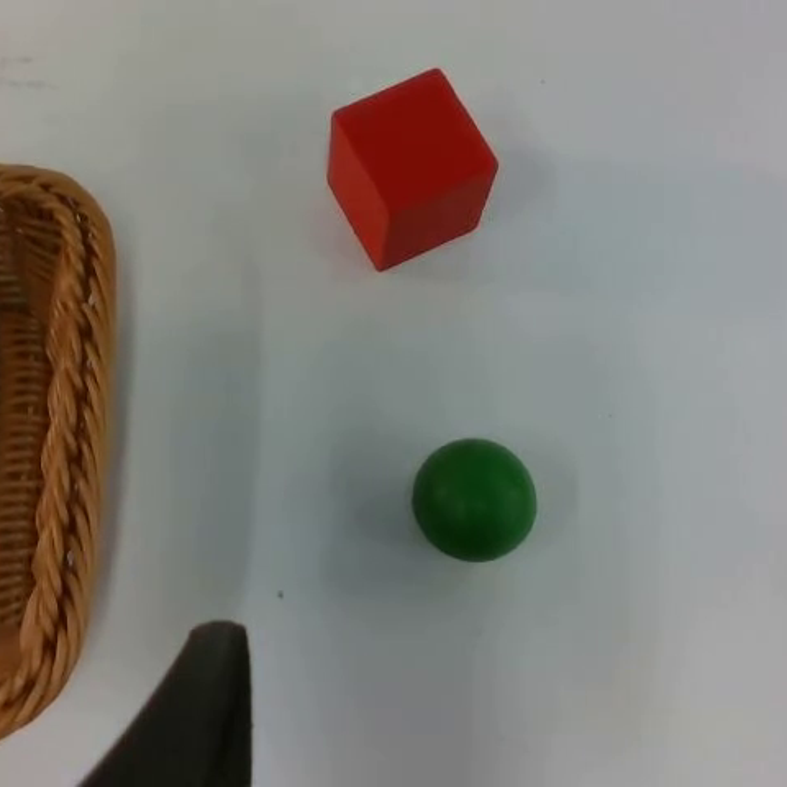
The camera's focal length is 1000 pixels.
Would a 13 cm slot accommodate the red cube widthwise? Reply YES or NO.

YES

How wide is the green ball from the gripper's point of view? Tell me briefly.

Approximately 4.3 cm.

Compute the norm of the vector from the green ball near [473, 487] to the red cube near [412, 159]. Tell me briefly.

About 12.8 cm, straight-line.

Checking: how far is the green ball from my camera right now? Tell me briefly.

34.5 cm or so.

